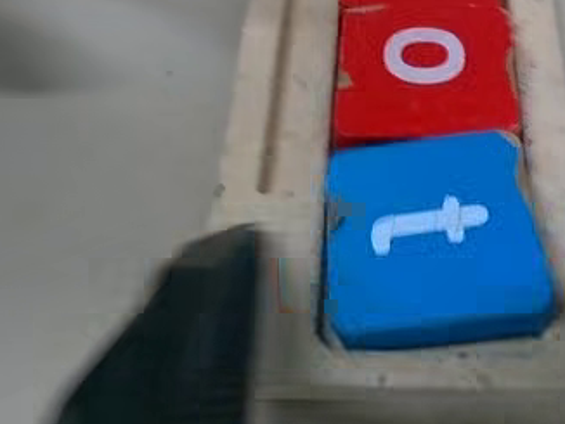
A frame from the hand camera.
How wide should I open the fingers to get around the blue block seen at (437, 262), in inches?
1.2 in
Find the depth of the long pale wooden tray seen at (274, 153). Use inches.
4.5 in
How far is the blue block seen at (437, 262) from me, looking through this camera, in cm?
9.5 cm
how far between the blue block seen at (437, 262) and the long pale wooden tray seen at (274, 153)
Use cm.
3.5 cm
